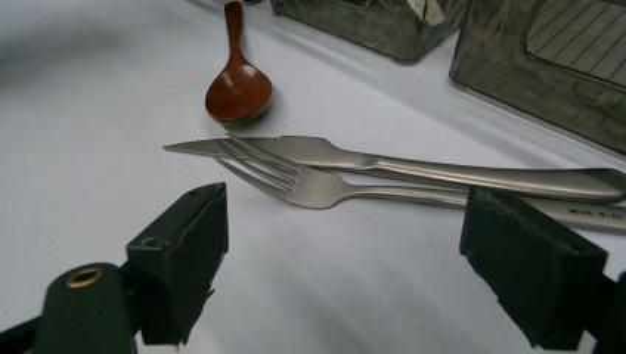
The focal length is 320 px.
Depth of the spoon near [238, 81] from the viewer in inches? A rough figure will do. About 8 in.
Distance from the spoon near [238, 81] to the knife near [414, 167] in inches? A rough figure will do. About 5 in.
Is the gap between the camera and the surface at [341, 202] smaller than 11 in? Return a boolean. True
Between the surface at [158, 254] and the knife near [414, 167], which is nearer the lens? The surface at [158, 254].
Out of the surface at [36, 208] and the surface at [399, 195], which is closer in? The surface at [399, 195].
